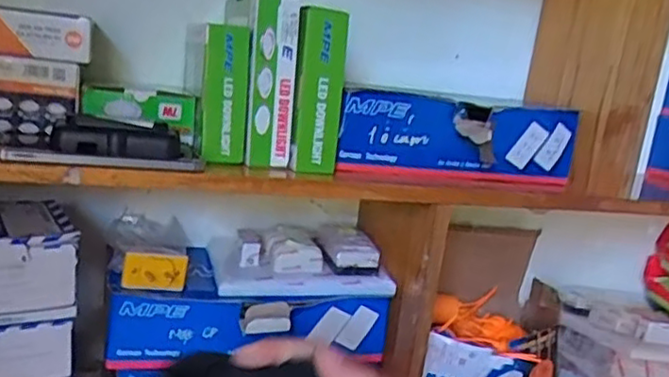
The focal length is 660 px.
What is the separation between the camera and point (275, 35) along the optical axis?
618mm

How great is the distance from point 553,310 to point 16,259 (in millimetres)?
635

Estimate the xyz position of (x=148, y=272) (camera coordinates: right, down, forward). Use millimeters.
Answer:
(-181, 82, 631)

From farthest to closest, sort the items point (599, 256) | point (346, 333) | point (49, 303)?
point (599, 256) > point (346, 333) > point (49, 303)

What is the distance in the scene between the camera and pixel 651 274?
1.014 meters

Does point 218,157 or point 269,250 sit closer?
point 218,157

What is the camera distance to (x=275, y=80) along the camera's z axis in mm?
626

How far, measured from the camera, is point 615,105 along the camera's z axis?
0.727 metres

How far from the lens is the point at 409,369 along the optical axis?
738 millimetres

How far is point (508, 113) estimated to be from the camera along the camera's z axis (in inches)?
27.80

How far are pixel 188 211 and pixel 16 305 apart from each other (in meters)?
0.263

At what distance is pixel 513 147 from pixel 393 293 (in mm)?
204

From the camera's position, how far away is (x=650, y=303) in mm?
1036

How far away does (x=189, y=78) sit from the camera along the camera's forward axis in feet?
2.367

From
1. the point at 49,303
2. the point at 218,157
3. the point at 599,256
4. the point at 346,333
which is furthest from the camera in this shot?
the point at 599,256

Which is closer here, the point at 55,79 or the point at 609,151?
the point at 55,79

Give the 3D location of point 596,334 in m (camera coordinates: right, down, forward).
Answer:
(0.337, 0.188, 0.866)

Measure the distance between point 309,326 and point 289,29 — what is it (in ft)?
0.975

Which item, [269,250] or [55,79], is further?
[269,250]

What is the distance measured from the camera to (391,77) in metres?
0.903

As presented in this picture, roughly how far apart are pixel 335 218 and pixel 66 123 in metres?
0.368

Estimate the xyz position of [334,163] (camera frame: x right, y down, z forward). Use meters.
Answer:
(-0.001, -0.024, 0.663)

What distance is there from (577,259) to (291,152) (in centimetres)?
71.6
